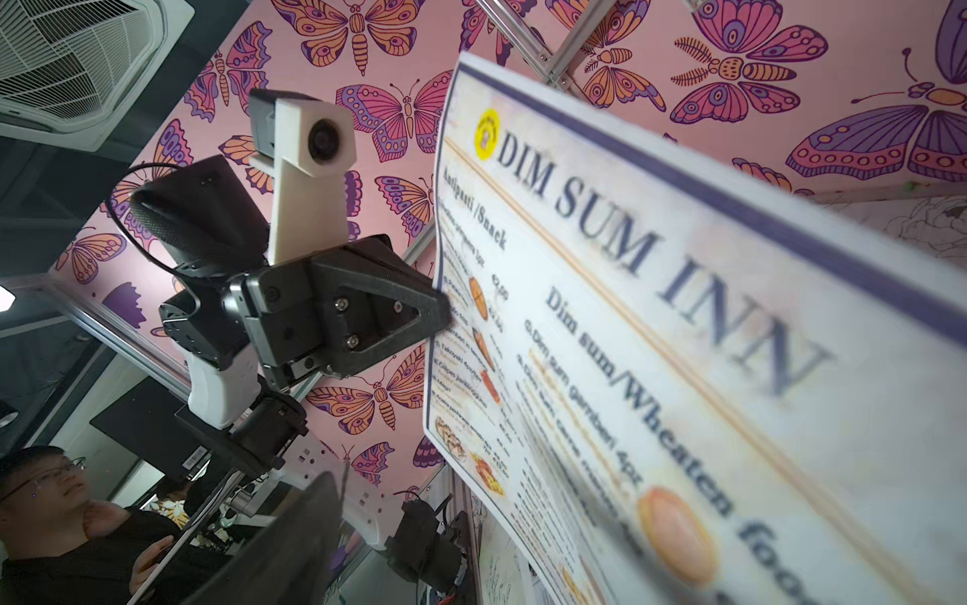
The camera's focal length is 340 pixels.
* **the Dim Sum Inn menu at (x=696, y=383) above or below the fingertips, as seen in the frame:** above
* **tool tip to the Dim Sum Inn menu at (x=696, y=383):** 67 millimeters
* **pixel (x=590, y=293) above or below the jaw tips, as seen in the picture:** above
